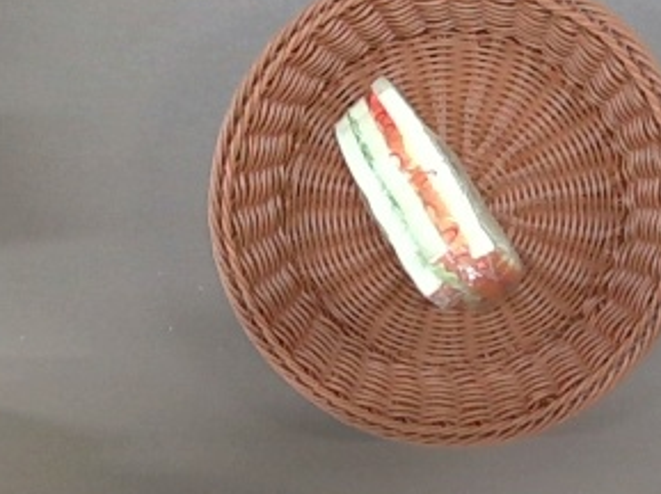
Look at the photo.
### Suppose another picture is butted against this photo's right edge. Is the round basket seen at x=616, y=300 nearer that shared border than the opposite edge?
Yes.

### Which border of the image, left or right, is nearer to the round basket seen at x=616, y=300?
Right.

